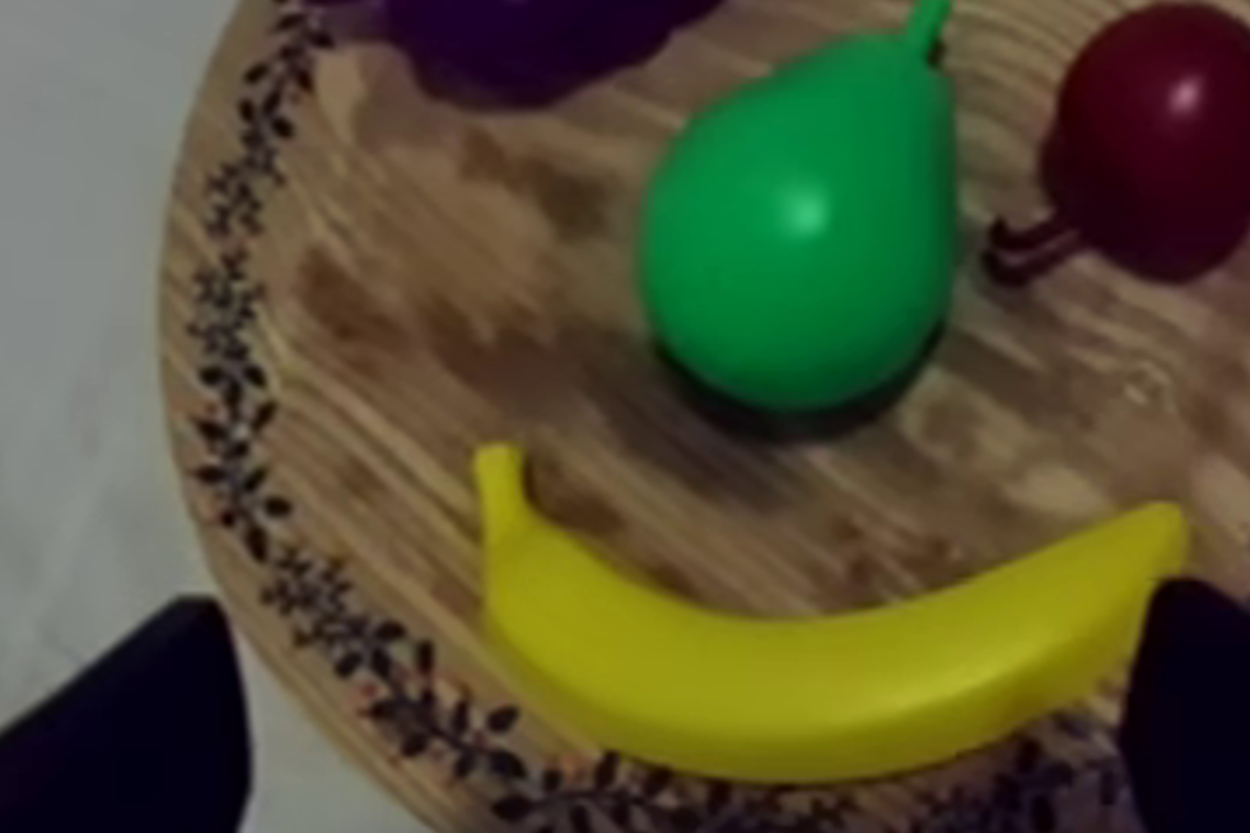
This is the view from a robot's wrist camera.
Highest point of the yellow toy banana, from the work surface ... 0.047 meters
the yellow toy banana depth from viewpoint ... 0.263 meters
